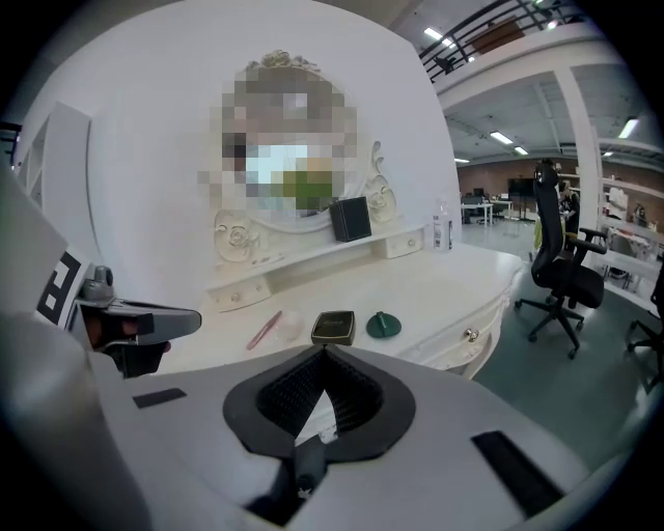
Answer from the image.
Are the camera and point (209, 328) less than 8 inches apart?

no

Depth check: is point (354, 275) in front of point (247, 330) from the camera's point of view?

no

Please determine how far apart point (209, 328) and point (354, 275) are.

Point (209, 328) and point (354, 275) sit about 16.6 inches from each other.

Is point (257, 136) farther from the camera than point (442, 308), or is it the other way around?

From the camera's viewpoint, the farther of point (257, 136) and point (442, 308) is point (257, 136).

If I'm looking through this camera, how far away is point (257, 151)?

The distance between the lens and point (257, 151) is 16.2 inches.

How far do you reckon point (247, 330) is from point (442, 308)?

Point (247, 330) and point (442, 308) are 15.3 inches apart.

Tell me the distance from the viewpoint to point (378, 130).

Judging by eye, point (378, 130) is 18.4 inches from the camera.

